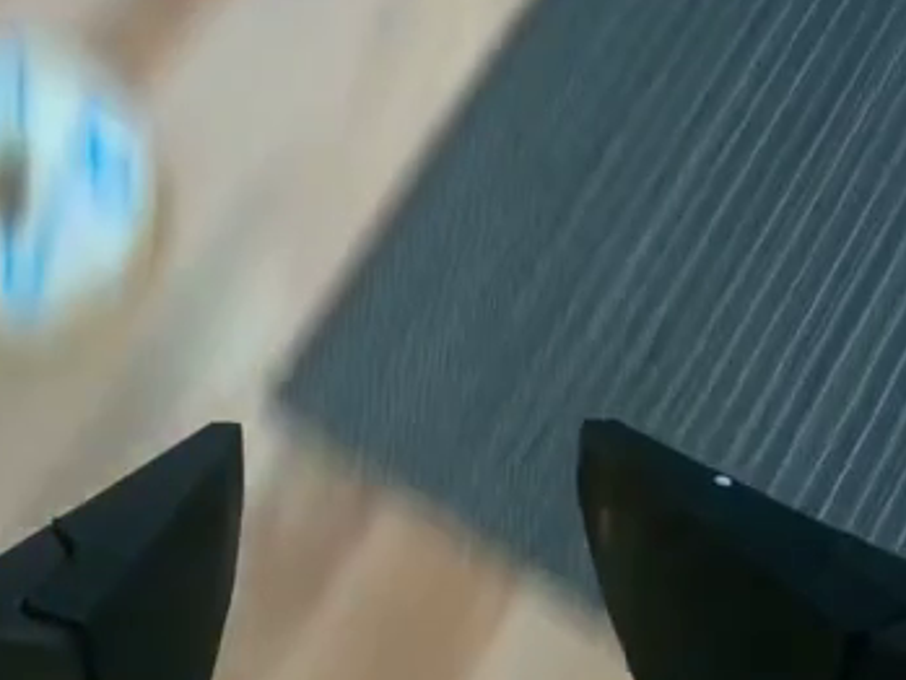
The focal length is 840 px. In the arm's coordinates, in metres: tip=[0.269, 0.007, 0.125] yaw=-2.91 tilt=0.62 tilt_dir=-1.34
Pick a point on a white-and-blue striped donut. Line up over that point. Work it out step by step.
White-and-blue striped donut: pixel (6, 172)
Going straight down, the gripper lands at: (379, 513)
Error right in the picture ≈ -0.107 m
Error up in the picture ≈ 0.094 m
Picture right, in the arm's axes = (cos(yaw), sin(yaw)) = (cos(-2.91), sin(-2.91)) = (-0.973, -0.230)
Picture up, in the arm's axes = (-sin(yaw), cos(yaw)) = (0.230, -0.973)
Move = error right × picture right + error up × picture up = -0.107 × (-0.973, -0.230) + 0.094 × (0.230, -0.973) = (0.126, -0.067) m
New position = tip + move = (0.269, 0.007) + (0.126, -0.067) = (0.395, -0.060) m
Distance to move = √(0.126² + (-0.067)²) = 0.143 m
Lined up before the move (within 0.02 m)? 0.143 ≥ 0.02, so no
